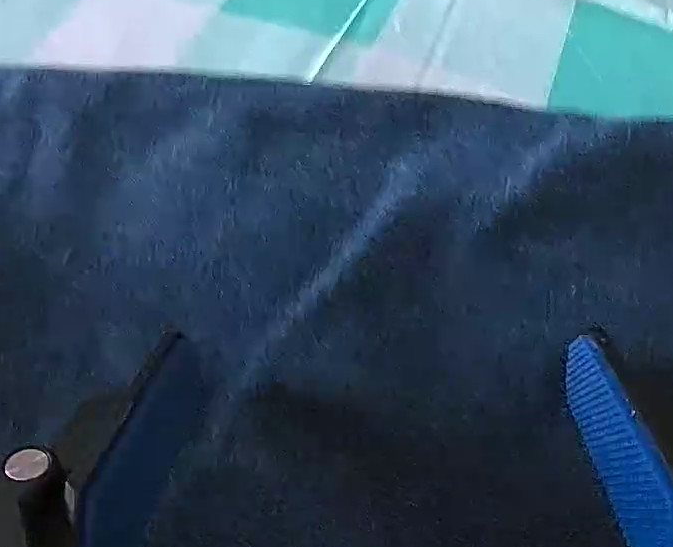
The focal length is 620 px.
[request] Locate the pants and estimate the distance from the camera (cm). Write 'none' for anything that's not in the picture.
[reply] (385, 220), 13.7 cm
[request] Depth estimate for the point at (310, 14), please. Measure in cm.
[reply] Around 18.8 cm
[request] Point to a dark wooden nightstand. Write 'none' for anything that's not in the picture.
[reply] none
